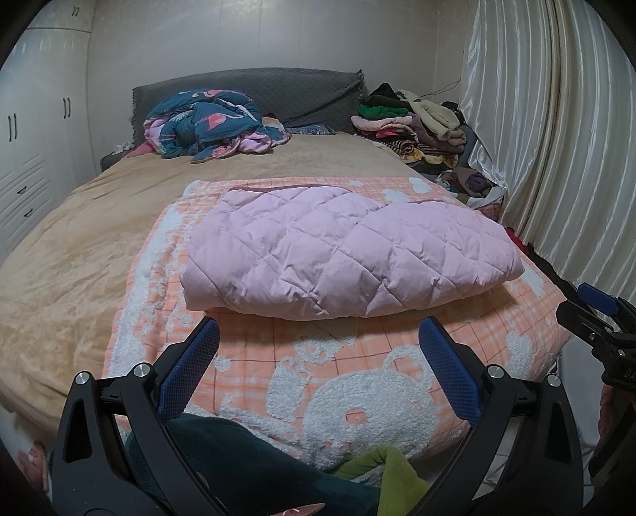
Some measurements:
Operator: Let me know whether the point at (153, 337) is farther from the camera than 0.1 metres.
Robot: Yes.
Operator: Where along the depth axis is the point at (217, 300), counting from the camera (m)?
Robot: Around 0.277 metres.
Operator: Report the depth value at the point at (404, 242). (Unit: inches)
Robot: Around 13.7 inches.
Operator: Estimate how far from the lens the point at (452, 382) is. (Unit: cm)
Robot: Around 7.1 centimetres.
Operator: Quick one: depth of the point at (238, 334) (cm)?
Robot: Around 31.7 centimetres.
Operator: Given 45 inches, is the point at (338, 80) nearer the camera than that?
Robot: No.
